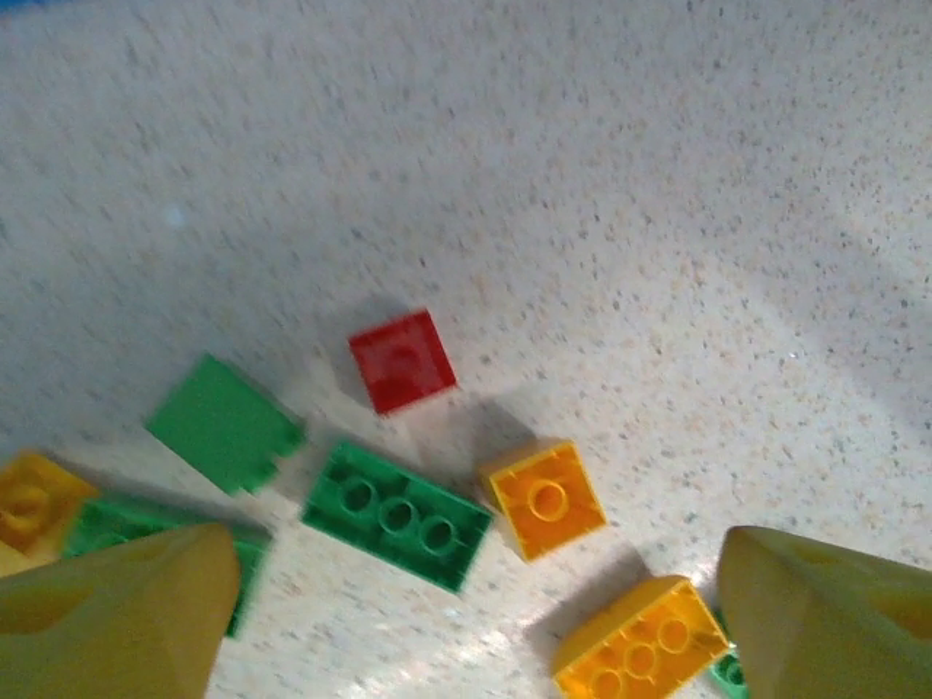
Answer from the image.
Q1. If the square orange lego at x=44, y=495 were stacked directly on top of the red lego at x=399, y=356, which way would the square orange lego at x=44, y=495 have to shift sideways in the image: right or left?
A1. Right

Q2. To give the square orange lego at x=44, y=495 more sideways clearance from the red lego at x=399, y=356, which way should the square orange lego at x=44, y=495 be slid in the image, left or right?
A2. Left

Q3. If y increases upward from the bottom of the image, is the y of the red lego at x=399, y=356 minus the y of the square orange lego at x=44, y=495 positive or negative?
A3. Positive

